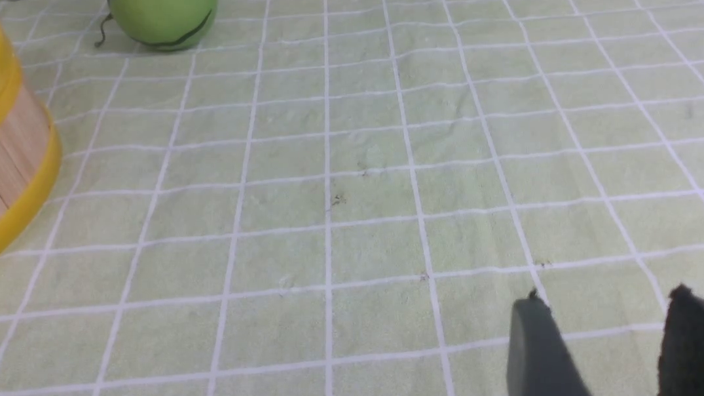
<question>Guess how far point <513, 79> is from the lens. No need to be exact. Reply in plain English.</question>
<answer>400 mm.</answer>
<question>Guess how far point <9, 82> is from the lens. No need to be exact. Reply in plain English.</question>
<answer>324 mm.</answer>
<question>Guess how far point <330, 111> is from the lens. No need to be exact. Reply in plain English.</question>
<answer>392 mm.</answer>
<question>Guess how far point <682, 214> is from the lens. No need to be exact. Reply in plain English.</question>
<answer>300 mm.</answer>
<question>Guess how far point <243, 20> is from the lens. No need to be exact. Reply in plain English.</question>
<answer>492 mm.</answer>
